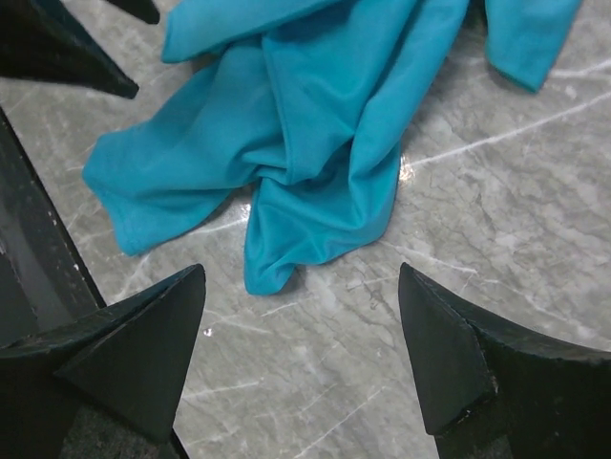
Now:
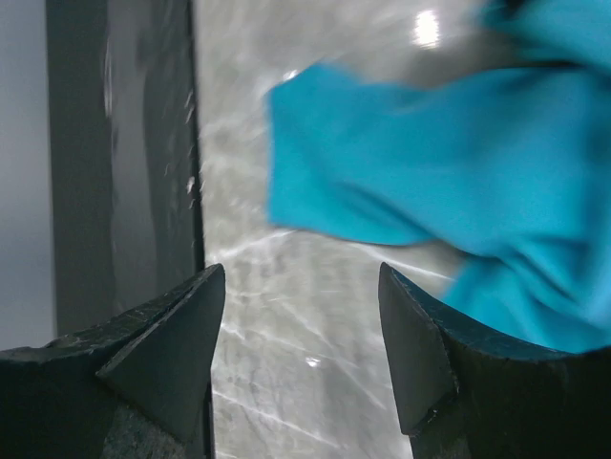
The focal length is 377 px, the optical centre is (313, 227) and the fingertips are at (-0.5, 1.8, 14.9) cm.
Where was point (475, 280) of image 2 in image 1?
[256, 200]
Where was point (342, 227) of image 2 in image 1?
[174, 225]
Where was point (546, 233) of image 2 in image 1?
[253, 140]
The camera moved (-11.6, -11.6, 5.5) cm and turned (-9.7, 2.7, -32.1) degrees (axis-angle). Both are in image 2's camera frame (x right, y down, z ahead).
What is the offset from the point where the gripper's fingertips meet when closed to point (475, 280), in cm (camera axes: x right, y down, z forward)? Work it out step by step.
In image 1: (256, 200)
Lens distortion: small
Corrected for the turn = (256, 200) rotated by (9.7, -2.7, 32.1) degrees = (278, 105)
Shift in x = 278 − 475 = -197 px
Pixels from centre = 278 − 313 = -35 px
Depth = (focal length × move right − pixels from centre × move ahead) ÷ shift = (377 × (-11.6) − (-35) × 5.5) ÷ (-197) = (-4373.2 − (-192.5)) ÷ (-197) = -4180.7 ÷ (-197) = 21.2 cm
Right of the camera = (x − centre x) × depth ÷ focal length = (475 − 313) × 21.2 ÷ 377 = 9.1 cm
Down from the camera = (y − centre y) × depth ÷ focal length = (280 − 227) × 21.2 ÷ 377 = 3.0 cm
Offset = (right, down, depth) − fingertips = (9.1, 3.0, 21.2) − (-0.5, 1.8, 14.9) = (9.6, 1.2, 6.3) cm
Between the fingers? no
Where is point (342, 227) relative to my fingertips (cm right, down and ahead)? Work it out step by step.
In image 1: (174, 225)
Lens distortion: small
Corrected for the turn = (174, 225) rotated by (9.7, -2.7, 32.1) degrees = (191, 80)
Shift in x = 191 − 342 = -151 px
Pixels from centre = 191 − 313 = -122 px
Depth = (focal length × move right − pixels from centre × move ahead) ÷ shift = (377 × (-11.6) − (-122) × 5.5) ÷ (-151) = (-4373.2 − (-671)) ÷ (-151) = -3702.2 ÷ (-151) = 24.5 cm
Right of the camera = (x − centre x) × depth ÷ focal length = (342 − 313) × 24.5 ÷ 377 = 1.9 cm
Down from the camera = (y − centre y) × depth ÷ focal length = (227 − 227) × 24.5 ÷ 377 = 0.0 cm
Offset = (right, down, depth) − fingertips = (1.9, 0.0, 24.5) − (-0.5, 1.8, 14.9) = (2.4, -1.8, 9.6) cm
Between the fingers? no
